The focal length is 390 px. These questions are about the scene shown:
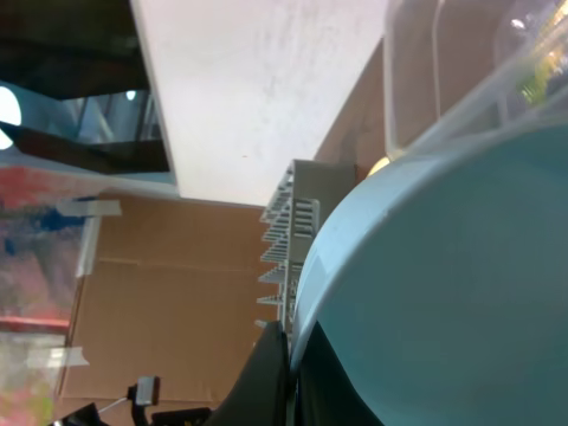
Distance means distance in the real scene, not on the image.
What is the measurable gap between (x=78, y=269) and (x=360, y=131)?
97.2 cm

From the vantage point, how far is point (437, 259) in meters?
0.13

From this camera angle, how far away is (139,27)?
22.87 inches

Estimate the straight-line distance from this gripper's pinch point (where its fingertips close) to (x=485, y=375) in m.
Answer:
0.10

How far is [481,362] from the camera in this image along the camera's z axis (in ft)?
0.49

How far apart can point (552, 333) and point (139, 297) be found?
1175 millimetres

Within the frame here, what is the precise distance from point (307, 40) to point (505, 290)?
1.726 ft

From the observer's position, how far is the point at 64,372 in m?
1.08

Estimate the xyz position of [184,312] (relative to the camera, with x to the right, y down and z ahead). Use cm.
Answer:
(-30.4, 30.4, 117.1)

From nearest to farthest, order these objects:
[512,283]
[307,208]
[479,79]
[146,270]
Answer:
[512,283] < [479,79] < [307,208] < [146,270]

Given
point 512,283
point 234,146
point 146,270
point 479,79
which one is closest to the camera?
point 512,283

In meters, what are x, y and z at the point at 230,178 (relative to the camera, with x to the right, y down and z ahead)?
(-0.153, -0.100, 1.098)

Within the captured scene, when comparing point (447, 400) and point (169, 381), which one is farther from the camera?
point (169, 381)

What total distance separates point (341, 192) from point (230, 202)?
2.444ft

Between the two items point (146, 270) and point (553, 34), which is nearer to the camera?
point (553, 34)

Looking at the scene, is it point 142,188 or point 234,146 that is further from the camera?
point 142,188

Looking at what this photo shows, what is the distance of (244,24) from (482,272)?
530 millimetres

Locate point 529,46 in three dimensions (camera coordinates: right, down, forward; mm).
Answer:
(164, -111, 252)

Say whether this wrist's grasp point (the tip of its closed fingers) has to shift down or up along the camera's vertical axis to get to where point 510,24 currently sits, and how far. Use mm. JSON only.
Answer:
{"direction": "up", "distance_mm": 175}

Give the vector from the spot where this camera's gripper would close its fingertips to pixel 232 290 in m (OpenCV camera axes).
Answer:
(-0.161, 0.209, 1.117)

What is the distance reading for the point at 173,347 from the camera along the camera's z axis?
1.14 m

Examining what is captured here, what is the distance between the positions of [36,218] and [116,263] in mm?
282

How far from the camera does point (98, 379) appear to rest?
1.09 metres

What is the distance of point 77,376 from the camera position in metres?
1.08

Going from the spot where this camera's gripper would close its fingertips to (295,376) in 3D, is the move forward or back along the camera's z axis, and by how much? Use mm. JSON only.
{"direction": "back", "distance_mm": 24}

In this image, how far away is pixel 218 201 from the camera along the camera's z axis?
4.234 ft

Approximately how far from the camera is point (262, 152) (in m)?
0.93
